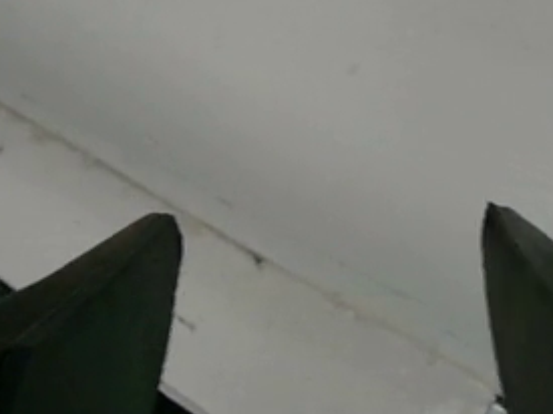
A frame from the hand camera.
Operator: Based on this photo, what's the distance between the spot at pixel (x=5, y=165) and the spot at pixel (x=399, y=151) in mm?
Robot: 261
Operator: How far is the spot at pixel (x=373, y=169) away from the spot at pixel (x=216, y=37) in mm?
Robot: 122
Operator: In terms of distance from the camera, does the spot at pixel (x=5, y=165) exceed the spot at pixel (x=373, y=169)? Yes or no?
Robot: Yes.
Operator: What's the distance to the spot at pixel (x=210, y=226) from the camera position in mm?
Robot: 460
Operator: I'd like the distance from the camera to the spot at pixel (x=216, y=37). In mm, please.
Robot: 454
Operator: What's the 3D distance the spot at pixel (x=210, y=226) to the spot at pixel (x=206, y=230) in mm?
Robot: 3
